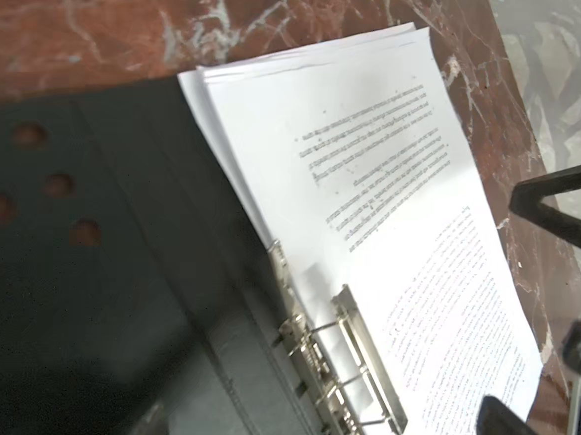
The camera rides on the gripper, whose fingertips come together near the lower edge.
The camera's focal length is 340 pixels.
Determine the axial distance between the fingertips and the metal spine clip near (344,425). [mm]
37 millimetres

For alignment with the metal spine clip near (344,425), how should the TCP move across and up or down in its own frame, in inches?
0.5 inches right, then 2.3 inches down

